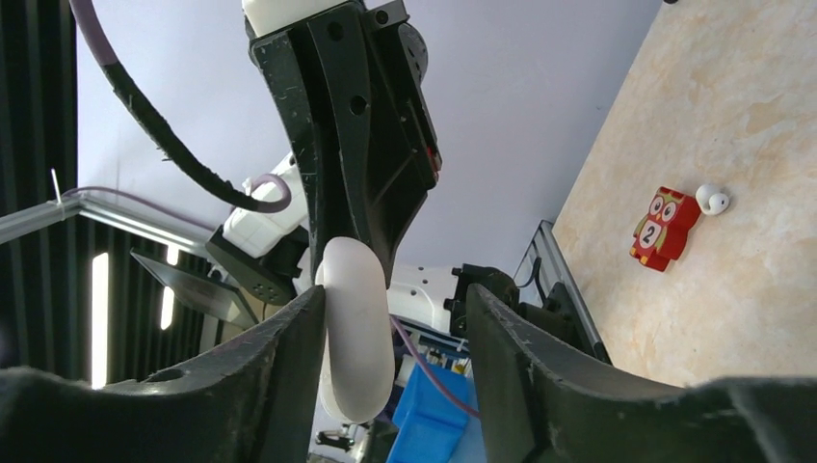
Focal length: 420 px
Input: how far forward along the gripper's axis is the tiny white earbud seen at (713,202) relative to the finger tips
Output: Roughly 14.5cm.
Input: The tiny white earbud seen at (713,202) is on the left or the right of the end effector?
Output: Right.
